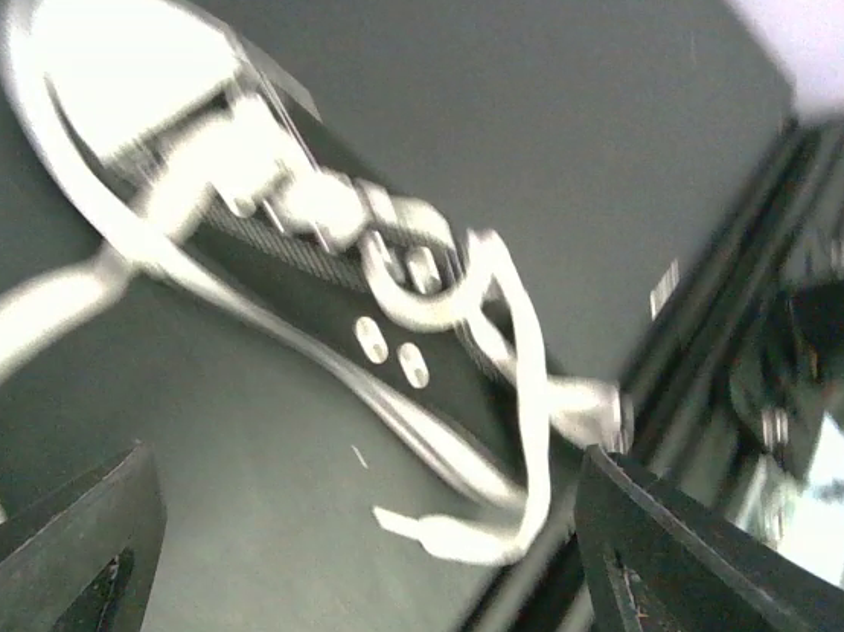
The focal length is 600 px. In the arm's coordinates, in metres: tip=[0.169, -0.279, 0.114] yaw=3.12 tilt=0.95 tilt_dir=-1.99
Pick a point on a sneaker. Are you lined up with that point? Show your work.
Sneaker: pixel (192, 151)
Spot straight below the gripper: (199, 505)
Error right in the image: about -0.022 m
Error up in the image: about 0.106 m
Image right, in the arm's axes = (cos(yaw), sin(yaw)) = (cos(3.12), sin(3.12)) = (-1.000, 0.022)
Image up, in the arm's axes = (-sin(yaw), cos(yaw)) = (-0.022, -1.000)
Move = error right * image right + error up * image up = -0.022 * (-1.000, 0.022) + 0.106 * (-0.022, -1.000) = (0.020, -0.106) m
Target = tip + move = (0.169, -0.279) + (0.020, -0.106) = (0.189, -0.385) m
Length of the move = sqrt(0.020^2 + (-0.106)^2) = 0.108 m
Lined up (within 0.02 m)? 0.108 >= 0.02, so no
